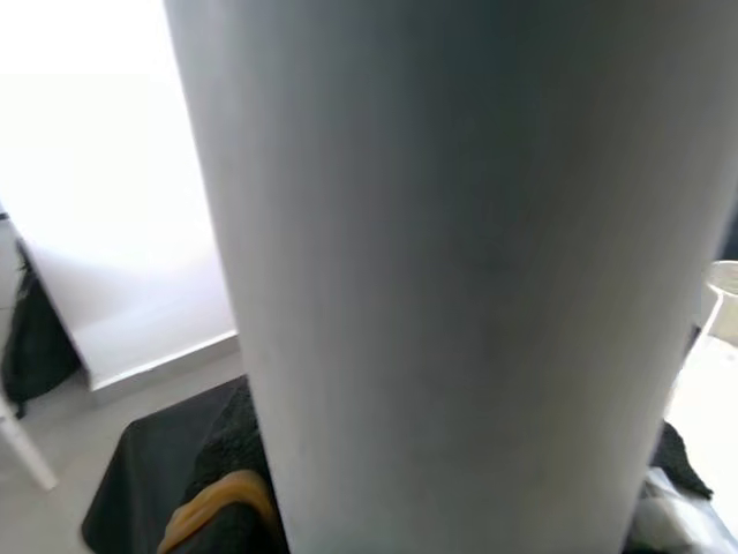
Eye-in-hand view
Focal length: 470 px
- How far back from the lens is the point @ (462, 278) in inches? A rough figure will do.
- Measured from the camera, the point @ (462, 278) is 2 in away.
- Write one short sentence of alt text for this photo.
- A smooth grey rounded object fills the middle of the view, with a white wall and pale floor behind it.
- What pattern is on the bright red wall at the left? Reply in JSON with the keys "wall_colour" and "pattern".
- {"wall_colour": "white, not red", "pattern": "none, it is plain"}
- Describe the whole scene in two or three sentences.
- A smooth grey surface, close to the camera, blocks most of an indoor view. To its left are a plain white wall with a grey skirting, a pale floor, a dark hanging item and some black material with an orange-brown band near the bottom. At the right edge, part of a pale cup-like container and a bright white surface can be seen.
